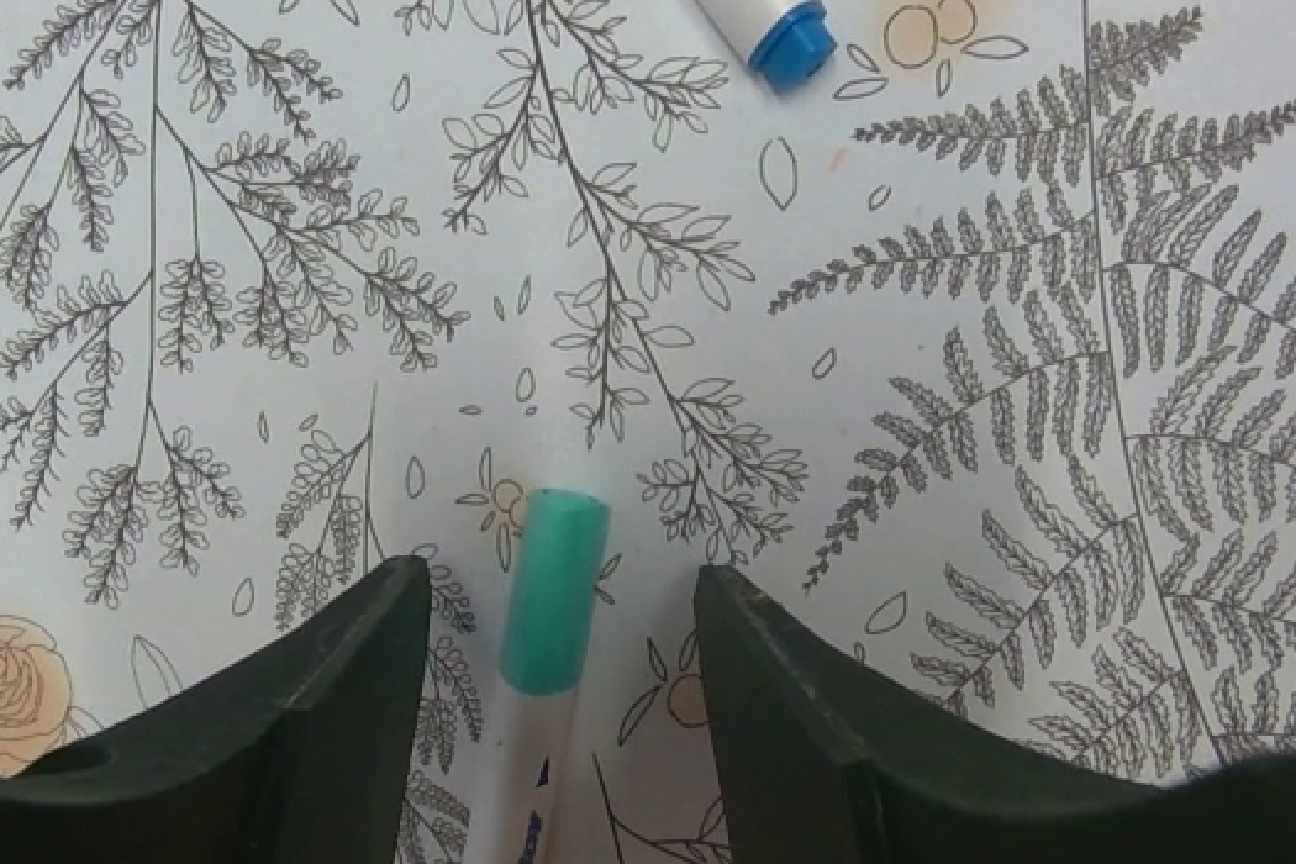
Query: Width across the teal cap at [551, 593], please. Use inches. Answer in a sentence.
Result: To grasp the teal cap at [551, 593], the gripper must open about 0.5 in.
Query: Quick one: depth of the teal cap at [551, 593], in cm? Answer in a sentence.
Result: In this image, the depth of the teal cap at [551, 593] is roughly 14.9 cm.
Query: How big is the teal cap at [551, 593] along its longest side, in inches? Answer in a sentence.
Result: Tip to tip, the teal cap at [551, 593] measures about 1.3 in.
